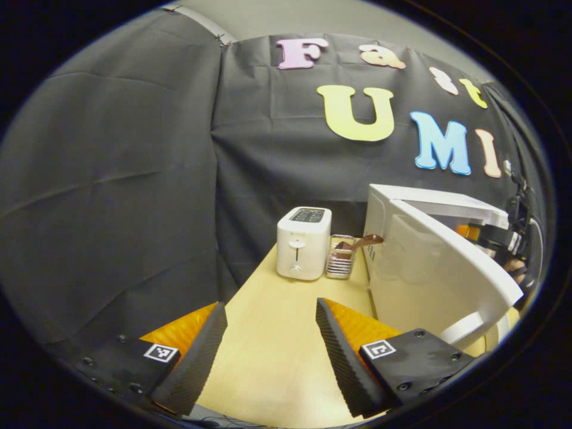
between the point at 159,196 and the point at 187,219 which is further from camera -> the point at 187,219
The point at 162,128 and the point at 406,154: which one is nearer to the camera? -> the point at 162,128
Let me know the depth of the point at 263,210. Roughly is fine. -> 86 centimetres
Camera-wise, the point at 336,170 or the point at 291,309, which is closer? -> the point at 291,309
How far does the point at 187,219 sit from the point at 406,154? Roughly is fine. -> 98 centimetres
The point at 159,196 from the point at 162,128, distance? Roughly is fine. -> 28 centimetres
